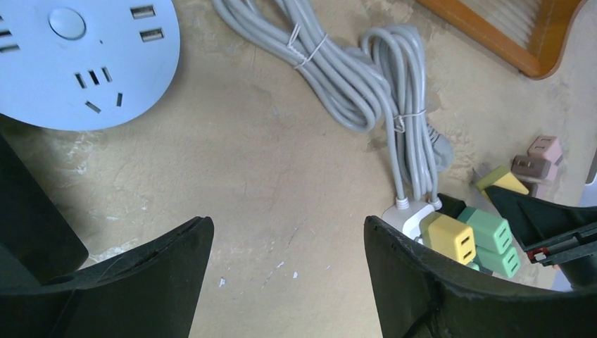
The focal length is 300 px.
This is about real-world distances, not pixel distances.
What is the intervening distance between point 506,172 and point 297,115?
11.34 inches

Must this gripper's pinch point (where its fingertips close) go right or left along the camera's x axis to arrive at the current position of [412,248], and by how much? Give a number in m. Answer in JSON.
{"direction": "right", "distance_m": 0.043}

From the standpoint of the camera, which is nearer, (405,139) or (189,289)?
(189,289)

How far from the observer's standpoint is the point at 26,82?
14.6 cm

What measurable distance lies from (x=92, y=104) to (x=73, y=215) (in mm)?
80

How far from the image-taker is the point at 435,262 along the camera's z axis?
8.7cm

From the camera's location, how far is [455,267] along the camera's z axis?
0.083m

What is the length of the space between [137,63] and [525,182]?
0.515 metres

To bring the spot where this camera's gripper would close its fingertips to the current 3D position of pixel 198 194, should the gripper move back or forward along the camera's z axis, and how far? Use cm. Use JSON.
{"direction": "forward", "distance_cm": 8.4}

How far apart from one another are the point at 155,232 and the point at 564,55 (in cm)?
60.4

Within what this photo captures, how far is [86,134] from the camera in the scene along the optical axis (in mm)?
190

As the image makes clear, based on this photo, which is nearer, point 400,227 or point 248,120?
point 248,120

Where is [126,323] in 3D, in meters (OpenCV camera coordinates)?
(-0.045, 0.039, 0.076)

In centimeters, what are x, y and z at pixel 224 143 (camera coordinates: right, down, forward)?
(-6.1, -2.2, 23.4)

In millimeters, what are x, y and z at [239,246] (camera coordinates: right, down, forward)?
(-54, 64, 257)

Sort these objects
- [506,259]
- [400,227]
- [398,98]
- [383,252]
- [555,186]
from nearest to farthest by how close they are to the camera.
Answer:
[383,252], [398,98], [400,227], [506,259], [555,186]

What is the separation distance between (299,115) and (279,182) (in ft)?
0.196

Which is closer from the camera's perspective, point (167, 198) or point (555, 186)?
point (167, 198)

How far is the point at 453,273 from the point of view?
3.08 inches

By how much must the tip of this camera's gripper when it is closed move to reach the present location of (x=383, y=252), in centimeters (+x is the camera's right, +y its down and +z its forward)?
(3.8, 0.5, -3.4)

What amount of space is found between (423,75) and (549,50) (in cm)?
25.4

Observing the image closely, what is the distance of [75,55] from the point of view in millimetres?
154

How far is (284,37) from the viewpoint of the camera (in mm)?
213

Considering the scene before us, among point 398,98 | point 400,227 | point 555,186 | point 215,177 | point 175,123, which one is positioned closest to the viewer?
point 175,123

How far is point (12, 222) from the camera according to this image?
0.146m

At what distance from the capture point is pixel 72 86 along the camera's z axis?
6.17 inches

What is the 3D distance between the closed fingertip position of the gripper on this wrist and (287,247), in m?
0.141
